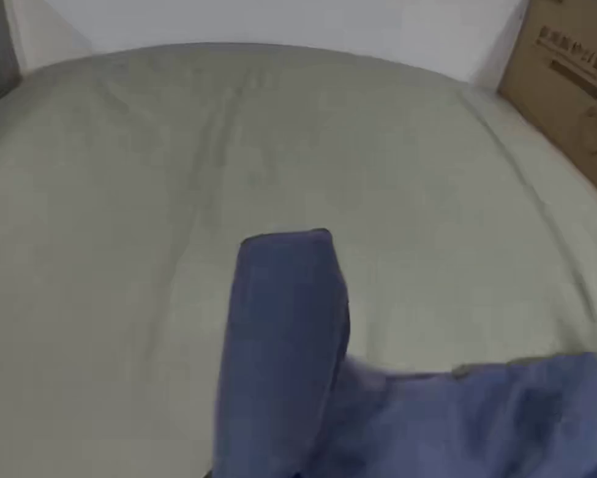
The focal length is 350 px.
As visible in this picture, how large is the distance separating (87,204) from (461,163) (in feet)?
1.68

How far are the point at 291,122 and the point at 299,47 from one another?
56.3 centimetres

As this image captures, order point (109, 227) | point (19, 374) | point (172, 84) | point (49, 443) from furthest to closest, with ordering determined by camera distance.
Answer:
point (172, 84) > point (109, 227) > point (19, 374) > point (49, 443)

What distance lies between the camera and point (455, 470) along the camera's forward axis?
0.17m

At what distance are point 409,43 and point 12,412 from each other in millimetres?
1212

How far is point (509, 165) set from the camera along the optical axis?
1.872 feet

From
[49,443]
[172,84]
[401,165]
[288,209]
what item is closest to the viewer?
[49,443]

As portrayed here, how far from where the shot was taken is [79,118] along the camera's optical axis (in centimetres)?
47.1

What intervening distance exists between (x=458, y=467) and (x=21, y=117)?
2.571 feet

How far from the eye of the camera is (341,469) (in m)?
0.17

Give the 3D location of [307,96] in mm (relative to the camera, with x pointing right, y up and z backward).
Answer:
(20, 252, -593)

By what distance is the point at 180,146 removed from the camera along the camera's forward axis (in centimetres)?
41.3

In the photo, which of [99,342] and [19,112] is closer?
[99,342]

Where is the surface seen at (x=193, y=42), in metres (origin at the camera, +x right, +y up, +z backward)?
(-0.266, 0.570, -0.876)

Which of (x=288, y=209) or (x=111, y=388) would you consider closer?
(x=111, y=388)

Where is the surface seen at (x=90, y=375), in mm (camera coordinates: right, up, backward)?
(-139, -87, -191)

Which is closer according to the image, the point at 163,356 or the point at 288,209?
the point at 163,356

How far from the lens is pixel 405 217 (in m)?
0.37

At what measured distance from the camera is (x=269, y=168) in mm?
395

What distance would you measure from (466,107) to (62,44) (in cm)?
107.7

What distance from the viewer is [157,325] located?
0.751 feet

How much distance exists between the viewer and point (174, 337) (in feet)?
0.73

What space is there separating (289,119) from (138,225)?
29.4 cm
